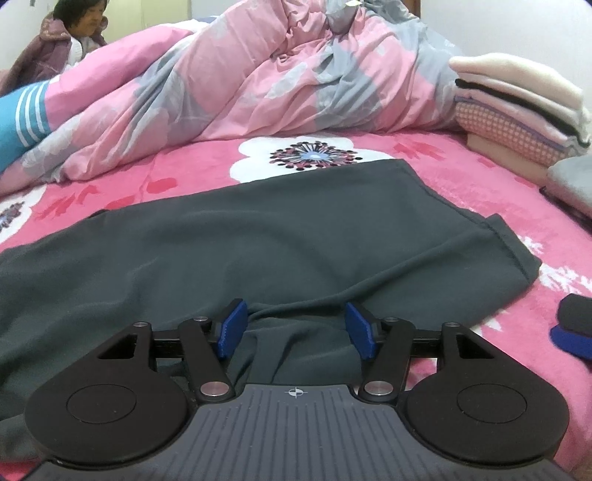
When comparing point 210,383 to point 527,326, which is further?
point 527,326

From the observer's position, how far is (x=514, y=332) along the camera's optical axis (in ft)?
0.42

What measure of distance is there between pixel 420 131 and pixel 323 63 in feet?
0.85

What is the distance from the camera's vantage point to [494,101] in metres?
0.38

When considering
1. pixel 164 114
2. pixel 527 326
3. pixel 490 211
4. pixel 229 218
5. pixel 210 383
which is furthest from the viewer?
pixel 164 114

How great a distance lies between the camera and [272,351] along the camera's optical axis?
0.13m

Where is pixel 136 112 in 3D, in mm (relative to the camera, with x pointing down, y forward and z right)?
(-220, 370, -266)

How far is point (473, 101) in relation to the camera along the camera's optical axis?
1.437ft

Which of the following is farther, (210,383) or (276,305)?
(276,305)

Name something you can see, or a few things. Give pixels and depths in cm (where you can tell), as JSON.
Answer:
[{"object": "person", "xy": [74, 33]}, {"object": "dark grey trousers", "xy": [259, 241], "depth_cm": 20.3}]

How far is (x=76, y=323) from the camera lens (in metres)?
0.12

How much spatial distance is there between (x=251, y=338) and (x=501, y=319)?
155 millimetres

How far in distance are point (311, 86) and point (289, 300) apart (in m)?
0.41

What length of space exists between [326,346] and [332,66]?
50.5 centimetres

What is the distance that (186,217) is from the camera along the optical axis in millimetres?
224

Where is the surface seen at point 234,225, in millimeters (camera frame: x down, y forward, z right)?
(-15, 218, -49)

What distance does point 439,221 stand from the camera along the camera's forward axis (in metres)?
0.22

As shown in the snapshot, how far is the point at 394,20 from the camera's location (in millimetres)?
549
